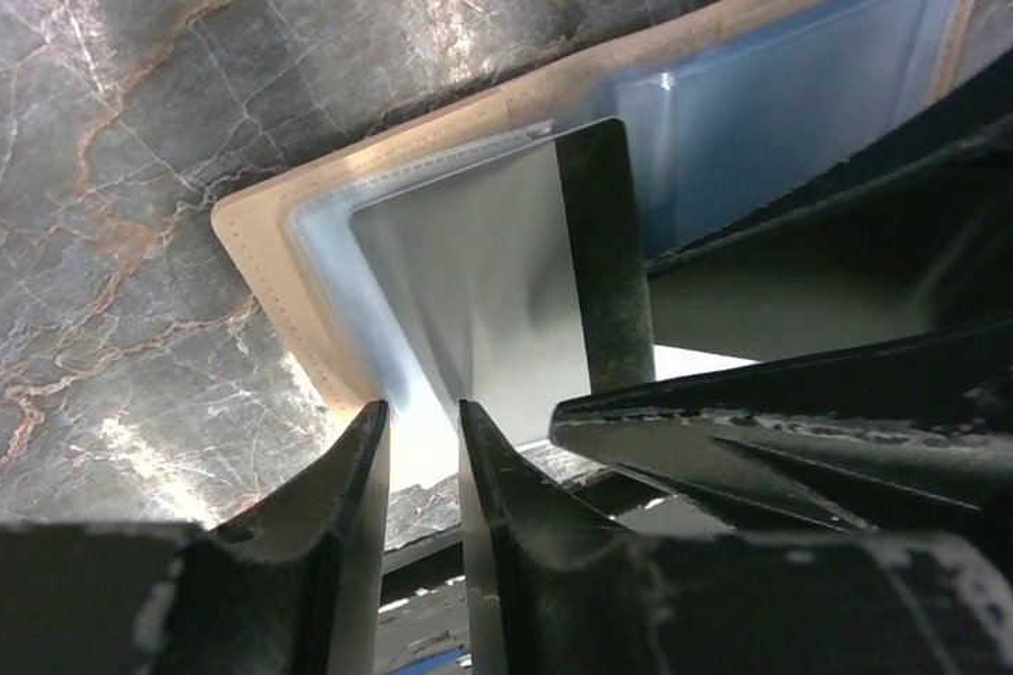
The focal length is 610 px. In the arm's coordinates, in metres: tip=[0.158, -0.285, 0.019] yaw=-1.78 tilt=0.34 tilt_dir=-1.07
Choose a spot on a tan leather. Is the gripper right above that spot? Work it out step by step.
Tan leather: at (249, 217)
Going straight down, the gripper lands at: (417, 398)
Error right in the picture ≈ -0.032 m
Error up in the picture ≈ 0.054 m
Picture right, in the arm's axes = (cos(yaw), sin(yaw)) = (cos(-1.78), sin(-1.78)) = (-0.208, -0.978)
Picture up, in the arm's axes = (-sin(yaw), cos(yaw)) = (0.978, -0.208)
Move = error right × picture right + error up × picture up = -0.032 × (-0.208, -0.978) + 0.054 × (0.978, -0.208) = (0.059, 0.020) m
New position = tip + move = (0.158, -0.285) + (0.059, 0.020) = (0.217, -0.265) m
Distance to move = √(0.059² + 0.020²) = 0.062 m
Lined up (within 0.02 m)? 0.062 ≥ 0.02, so no
